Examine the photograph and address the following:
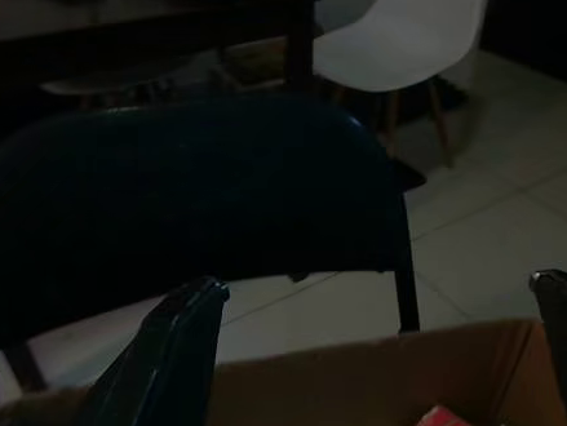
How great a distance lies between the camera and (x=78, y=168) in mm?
453

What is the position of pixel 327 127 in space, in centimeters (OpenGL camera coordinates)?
(4.2, 8.0, -49.5)

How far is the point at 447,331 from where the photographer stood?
45.1cm

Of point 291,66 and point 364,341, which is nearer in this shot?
point 364,341

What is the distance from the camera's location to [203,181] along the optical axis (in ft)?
1.567

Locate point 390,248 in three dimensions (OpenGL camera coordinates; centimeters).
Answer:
(10.7, -3.5, -52.2)

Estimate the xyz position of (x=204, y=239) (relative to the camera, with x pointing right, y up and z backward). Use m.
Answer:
(-0.070, -0.024, -0.486)

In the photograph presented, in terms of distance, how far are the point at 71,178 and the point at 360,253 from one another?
267mm

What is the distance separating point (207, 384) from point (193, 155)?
0.390 metres

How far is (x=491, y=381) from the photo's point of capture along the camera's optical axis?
49.9 centimetres

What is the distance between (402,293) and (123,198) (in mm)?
285

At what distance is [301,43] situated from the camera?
3.081 feet

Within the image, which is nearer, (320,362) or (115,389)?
(115,389)

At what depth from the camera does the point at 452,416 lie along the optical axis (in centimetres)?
49.2

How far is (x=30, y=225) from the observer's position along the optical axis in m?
0.447

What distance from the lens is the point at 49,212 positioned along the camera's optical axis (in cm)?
45.0

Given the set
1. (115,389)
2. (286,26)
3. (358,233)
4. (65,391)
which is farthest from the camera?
(286,26)

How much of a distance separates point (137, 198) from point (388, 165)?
9.15 inches

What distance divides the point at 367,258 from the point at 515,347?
160 millimetres

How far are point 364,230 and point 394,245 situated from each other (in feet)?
0.117

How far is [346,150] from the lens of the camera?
0.499 meters

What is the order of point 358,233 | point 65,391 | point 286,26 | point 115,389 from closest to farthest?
point 115,389 < point 65,391 < point 358,233 < point 286,26

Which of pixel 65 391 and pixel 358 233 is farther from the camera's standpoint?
pixel 358 233
